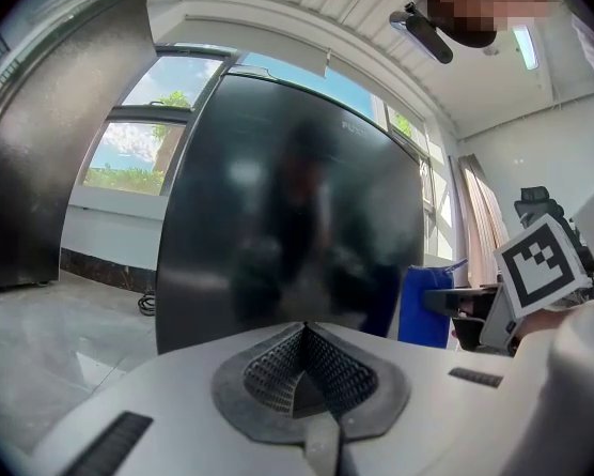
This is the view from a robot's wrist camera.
range to pixel (223, 256): 15.2 centimeters
depth at the fridge at pixel (284, 209): 17.5 centimeters
the fridge at pixel (284, 209)–pixel (344, 155) distance: 11.9 centimeters
